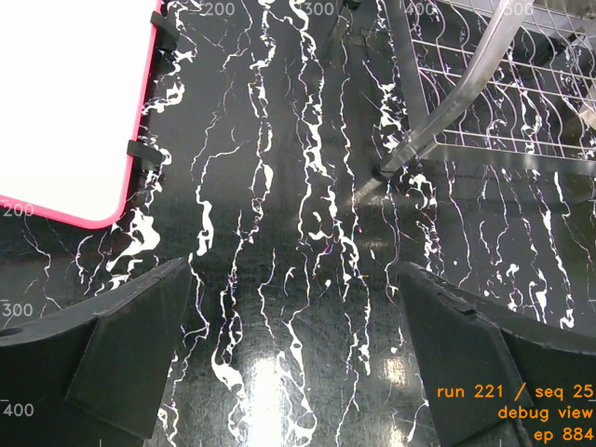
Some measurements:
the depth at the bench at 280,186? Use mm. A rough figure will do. 368 mm
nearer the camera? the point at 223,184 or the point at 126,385 the point at 126,385
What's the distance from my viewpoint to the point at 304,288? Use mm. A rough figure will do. 342 mm
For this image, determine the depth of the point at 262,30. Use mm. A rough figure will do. 426 mm
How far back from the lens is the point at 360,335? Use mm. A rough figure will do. 343 mm
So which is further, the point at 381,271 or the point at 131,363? the point at 381,271
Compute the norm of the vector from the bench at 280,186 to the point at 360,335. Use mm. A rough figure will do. 164 mm
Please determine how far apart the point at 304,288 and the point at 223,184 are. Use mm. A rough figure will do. 126 mm
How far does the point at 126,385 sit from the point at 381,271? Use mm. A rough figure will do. 304 mm
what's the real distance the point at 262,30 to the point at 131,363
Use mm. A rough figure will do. 424 mm
